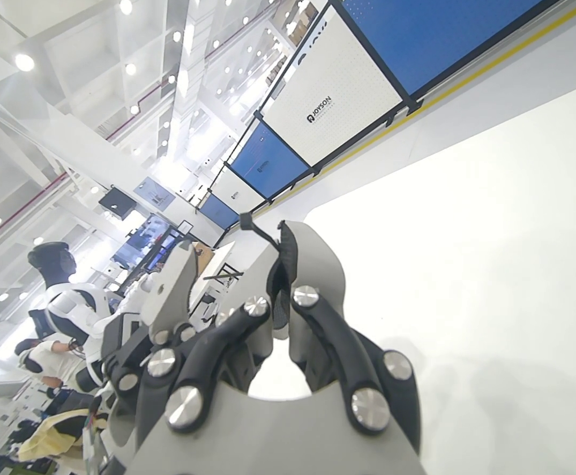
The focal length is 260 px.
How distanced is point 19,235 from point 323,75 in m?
6.603

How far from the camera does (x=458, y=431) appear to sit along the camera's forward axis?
173 millimetres

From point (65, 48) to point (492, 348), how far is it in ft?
21.370

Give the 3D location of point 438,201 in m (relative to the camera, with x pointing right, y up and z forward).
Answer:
(0.211, 0.051, 0.337)

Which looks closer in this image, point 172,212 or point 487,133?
point 487,133

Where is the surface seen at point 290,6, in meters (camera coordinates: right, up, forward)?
(0.092, 5.403, 5.721)

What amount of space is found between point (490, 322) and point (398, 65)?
7.924 ft

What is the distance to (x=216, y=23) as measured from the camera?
5483 millimetres

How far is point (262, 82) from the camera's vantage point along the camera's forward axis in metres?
6.031

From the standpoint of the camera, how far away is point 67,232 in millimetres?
5412

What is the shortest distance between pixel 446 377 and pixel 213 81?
23.087ft

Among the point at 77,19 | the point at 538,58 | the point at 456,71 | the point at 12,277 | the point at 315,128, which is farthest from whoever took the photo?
the point at 12,277

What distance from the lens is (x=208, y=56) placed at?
5.765 metres

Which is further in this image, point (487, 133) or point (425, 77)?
point (425, 77)

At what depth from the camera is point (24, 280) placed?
486.4cm

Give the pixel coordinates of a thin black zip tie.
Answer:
[260, 232]

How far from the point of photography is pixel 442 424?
182 millimetres

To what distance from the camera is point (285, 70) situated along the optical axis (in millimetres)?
2496
